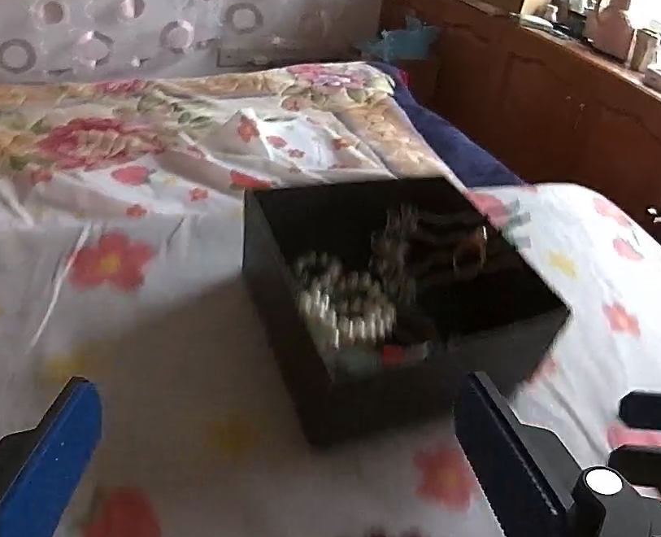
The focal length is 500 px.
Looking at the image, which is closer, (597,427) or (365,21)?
(597,427)

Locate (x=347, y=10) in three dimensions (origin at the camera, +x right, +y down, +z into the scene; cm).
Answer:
(9.6, -112.3, 198.4)

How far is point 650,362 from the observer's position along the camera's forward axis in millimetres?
285

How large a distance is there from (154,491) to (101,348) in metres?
0.084

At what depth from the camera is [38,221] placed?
70.1cm

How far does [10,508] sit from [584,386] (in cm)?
28.6

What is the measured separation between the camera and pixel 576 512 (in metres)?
0.069

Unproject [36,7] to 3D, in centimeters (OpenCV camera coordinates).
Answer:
(-106.8, -96.3, 142.7)

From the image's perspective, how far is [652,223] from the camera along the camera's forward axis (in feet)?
2.977

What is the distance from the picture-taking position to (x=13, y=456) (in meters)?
0.075

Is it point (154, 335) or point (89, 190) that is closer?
point (154, 335)

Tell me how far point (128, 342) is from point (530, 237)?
303 mm

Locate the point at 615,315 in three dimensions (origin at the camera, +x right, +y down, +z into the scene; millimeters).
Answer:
(205, 35, 317)

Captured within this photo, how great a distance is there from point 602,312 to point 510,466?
0.918 ft

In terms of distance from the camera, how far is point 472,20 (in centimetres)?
163.5

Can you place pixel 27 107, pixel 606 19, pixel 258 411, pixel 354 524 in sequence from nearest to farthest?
pixel 354 524, pixel 258 411, pixel 27 107, pixel 606 19

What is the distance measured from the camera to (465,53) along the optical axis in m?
1.707

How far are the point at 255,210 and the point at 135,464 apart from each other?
0.134 meters

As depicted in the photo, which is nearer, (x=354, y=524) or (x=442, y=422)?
(x=354, y=524)

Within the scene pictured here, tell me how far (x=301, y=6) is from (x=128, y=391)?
2.031 m

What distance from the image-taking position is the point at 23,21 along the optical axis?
1.436 meters

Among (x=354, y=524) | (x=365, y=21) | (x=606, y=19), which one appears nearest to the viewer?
(x=354, y=524)

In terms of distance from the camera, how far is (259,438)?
212mm
